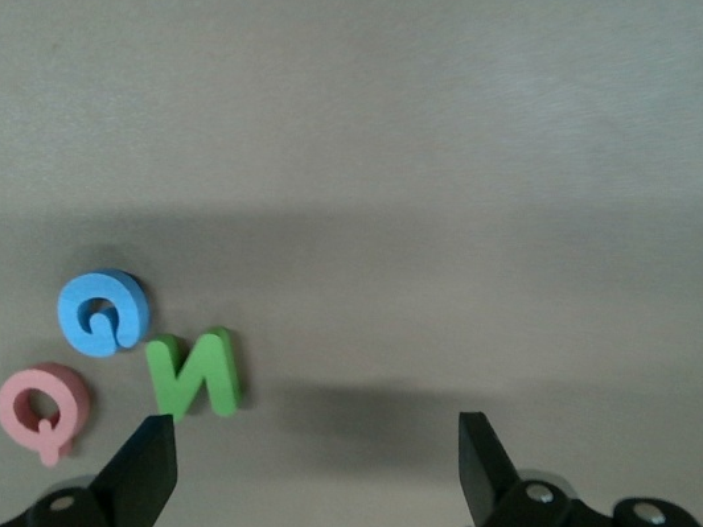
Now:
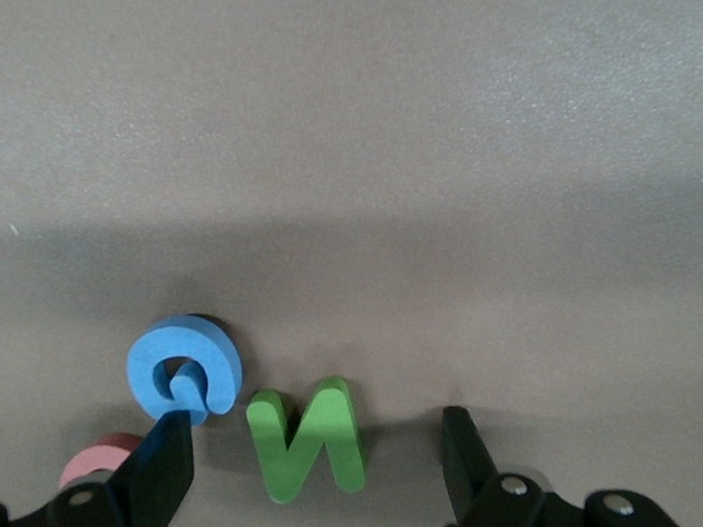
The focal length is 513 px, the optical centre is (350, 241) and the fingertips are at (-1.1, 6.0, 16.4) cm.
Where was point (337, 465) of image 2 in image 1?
[214, 394]
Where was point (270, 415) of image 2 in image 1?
[163, 353]
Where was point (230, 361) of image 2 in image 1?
[138, 305]
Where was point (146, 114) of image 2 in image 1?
[80, 109]
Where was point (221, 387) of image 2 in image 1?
[128, 325]
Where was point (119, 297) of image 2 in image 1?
[55, 251]
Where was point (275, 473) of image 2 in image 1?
[166, 396]
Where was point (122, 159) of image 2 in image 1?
[59, 144]
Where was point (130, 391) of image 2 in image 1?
[58, 326]
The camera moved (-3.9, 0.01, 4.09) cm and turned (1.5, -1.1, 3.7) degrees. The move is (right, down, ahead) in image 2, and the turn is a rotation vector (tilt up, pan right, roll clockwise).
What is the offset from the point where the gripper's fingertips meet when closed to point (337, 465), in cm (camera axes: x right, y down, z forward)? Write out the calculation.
Match in image 1: (214, 394)
Lens distortion: small
Corrected for the turn = (214, 394) rotated by (-1.5, 1.1, -3.7) degrees = (234, 416)
Parallax in x = 234 − 337 = -103 px
Pixels from centre = 234 − 350 = -116 px
Depth = (focal length × move right − pixels from centre × move ahead) / parallax = (513 × (-3.9) − (-116) × 4.09) / (-103) = (-2000.7 − (-474.44)) / (-103) = -1526.26 / (-103) = 14.8 cm
Right of the camera = (x − centre x) × depth / focal length = (337 − 350) × 14.8 / 513 = -0.4 cm
Down from the camera = (y − centre y) × depth / focal length = (465 − 241) × 14.8 / 513 = 6.5 cm
Offset = (right, down, depth) − fingertips = (-0.4, 6.5, 14.8) − (-1.1, 6.0, 16.4) = (0.7, 0.5, -1.6) cm
Would the fingertips close on that exact spot? yes
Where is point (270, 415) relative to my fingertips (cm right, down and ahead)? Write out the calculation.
Match in image 1: (163, 353)
Lens distortion: small
Corrected for the turn = (163, 353) rotated by (-1.5, 1.1, -3.7) degrees = (181, 378)
Parallax in x = 181 − 270 = -89 px
Pixels from centre = 181 − 350 = -169 px
Depth = (focal length × move right − pixels from centre × move ahead) / parallax = (513 × (-3.9) − (-169) × 4.09) / (-89) = (-2000.7 − (-691.21)) / (-89) = -1309.49 / (-89) = 14.7 cm
Right of the camera = (x − centre x) × depth / focal length = (270 − 350) × 14.7 / 513 = -2.3 cm
Down from the camera = (y − centre y) × depth / focal length = (415 − 241) × 14.7 / 513 = 5.0 cm
Offset = (right, down, depth) − fingertips = (-2.3, 5.0, 14.7) − (-1.1, 6.0, 16.4) = (-1.2, -1.0, -1.7) cm
Would the fingertips close on that exact spot? maybe
